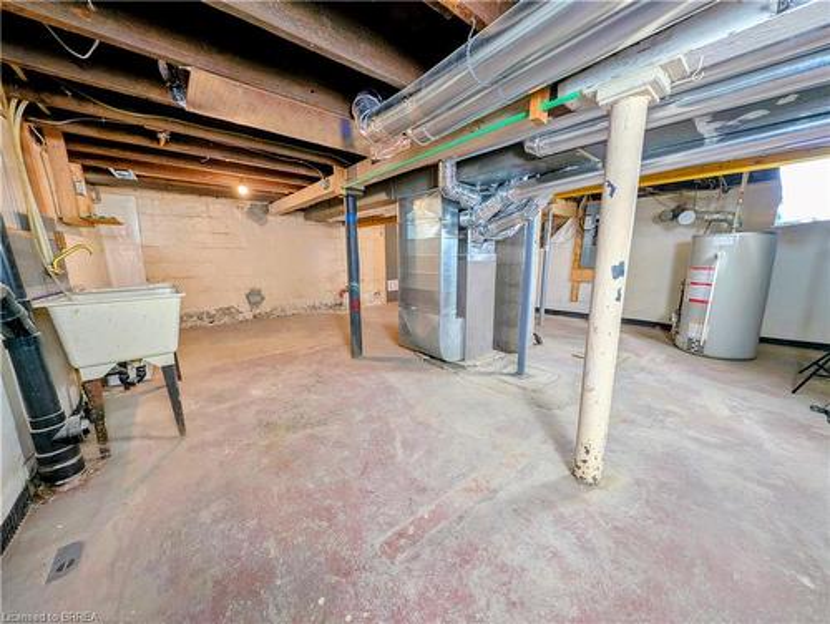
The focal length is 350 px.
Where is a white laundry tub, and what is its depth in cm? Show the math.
Location: (117, 326)
Edge pixels: (57, 329), (178, 322)
Apparent size = sqrt((178 - 57)^2 + (329 - 322)^2) = 121 px
Real size: about 57.0 cm
Distance = focal length * real size / apparent size = 350 * 57.0 / 121 = 164.9 cm
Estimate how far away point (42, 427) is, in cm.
149.5
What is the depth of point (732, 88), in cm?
136.4
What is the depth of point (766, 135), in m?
1.54
